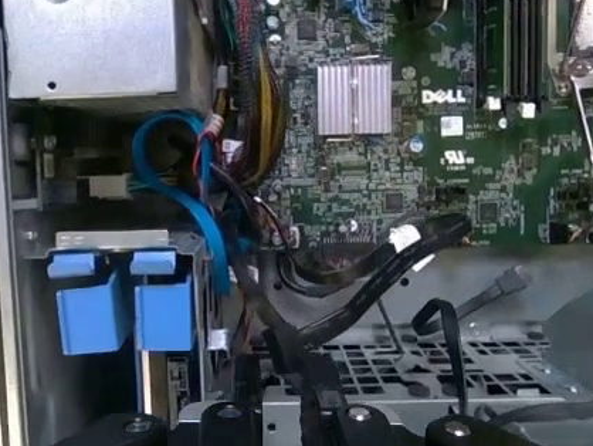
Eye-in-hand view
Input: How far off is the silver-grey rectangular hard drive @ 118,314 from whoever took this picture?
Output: ~21.7cm
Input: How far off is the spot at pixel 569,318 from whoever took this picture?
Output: ~31.2cm
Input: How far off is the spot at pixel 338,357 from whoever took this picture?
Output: ~34.2cm
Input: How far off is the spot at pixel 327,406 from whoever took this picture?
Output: ~12.6cm
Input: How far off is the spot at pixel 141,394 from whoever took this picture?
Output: ~22.8cm
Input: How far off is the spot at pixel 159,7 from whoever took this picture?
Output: ~19.1cm
